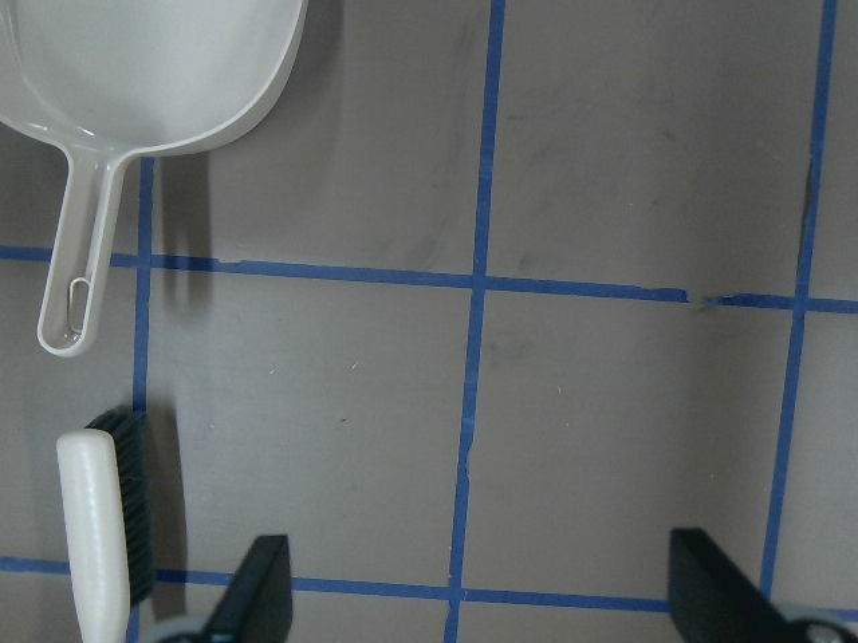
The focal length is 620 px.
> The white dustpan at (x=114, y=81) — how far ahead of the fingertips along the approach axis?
approx. 298 mm
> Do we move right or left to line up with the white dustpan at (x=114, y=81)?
left
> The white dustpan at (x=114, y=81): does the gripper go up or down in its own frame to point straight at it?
up
